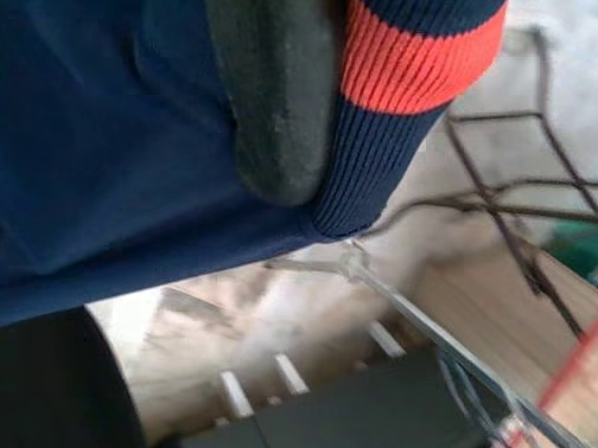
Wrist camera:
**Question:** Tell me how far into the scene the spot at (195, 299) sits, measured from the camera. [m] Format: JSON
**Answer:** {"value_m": 1.146}

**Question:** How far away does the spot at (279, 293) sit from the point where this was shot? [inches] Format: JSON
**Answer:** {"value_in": 50.3}

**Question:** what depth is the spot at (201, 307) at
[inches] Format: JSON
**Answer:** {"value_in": 46.0}

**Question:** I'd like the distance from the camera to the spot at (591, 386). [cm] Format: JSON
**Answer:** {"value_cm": 102.0}

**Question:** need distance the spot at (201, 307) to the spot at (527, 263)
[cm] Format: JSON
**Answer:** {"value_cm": 75.8}

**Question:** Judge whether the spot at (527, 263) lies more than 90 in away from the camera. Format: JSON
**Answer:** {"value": false}

